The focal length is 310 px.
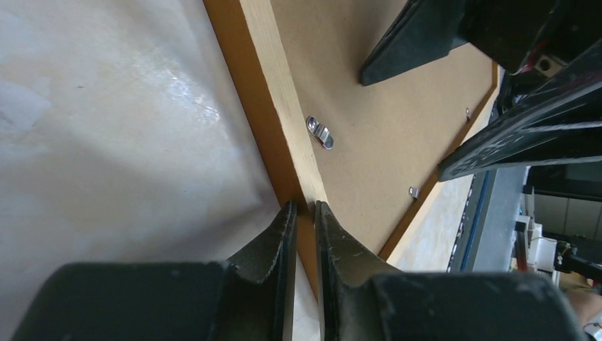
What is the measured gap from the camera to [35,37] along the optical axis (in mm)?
81

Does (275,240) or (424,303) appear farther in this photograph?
(275,240)

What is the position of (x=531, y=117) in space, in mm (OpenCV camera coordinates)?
(91, -21, 123)

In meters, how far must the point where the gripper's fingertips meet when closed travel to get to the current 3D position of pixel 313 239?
0.020

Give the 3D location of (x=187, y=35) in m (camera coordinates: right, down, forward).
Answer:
(-0.044, -0.050, 0.113)

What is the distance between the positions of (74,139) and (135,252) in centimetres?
4.3

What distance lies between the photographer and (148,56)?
10.3 centimetres

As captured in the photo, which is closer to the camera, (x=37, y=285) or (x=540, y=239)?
(x=37, y=285)

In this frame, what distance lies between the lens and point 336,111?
177 mm

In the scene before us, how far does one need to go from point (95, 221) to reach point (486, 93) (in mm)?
482

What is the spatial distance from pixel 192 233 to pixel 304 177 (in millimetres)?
53

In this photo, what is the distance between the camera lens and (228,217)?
13.5cm

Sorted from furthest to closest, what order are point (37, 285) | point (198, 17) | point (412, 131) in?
point (412, 131)
point (198, 17)
point (37, 285)

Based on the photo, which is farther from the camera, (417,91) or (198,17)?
(417,91)

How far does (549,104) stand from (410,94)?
0.446 feet

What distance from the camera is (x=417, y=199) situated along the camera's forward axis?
10.66 inches

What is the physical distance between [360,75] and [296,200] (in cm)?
8.5

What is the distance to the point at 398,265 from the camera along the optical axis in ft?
0.940

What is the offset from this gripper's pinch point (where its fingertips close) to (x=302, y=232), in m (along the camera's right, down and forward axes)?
(-0.002, 0.013, 0.011)

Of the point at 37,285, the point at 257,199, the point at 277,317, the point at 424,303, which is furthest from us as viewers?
the point at 257,199

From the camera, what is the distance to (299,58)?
0.498ft

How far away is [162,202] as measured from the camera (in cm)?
11.2

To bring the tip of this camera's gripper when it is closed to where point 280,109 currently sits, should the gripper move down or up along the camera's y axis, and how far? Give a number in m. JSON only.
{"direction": "up", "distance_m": 0.044}

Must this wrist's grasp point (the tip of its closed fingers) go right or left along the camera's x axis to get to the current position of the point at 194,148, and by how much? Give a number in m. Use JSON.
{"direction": "left", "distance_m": 0.044}

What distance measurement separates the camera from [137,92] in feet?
0.333

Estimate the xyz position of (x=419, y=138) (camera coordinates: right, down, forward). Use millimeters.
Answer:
(98, -27, 265)

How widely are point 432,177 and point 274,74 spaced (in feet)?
0.719
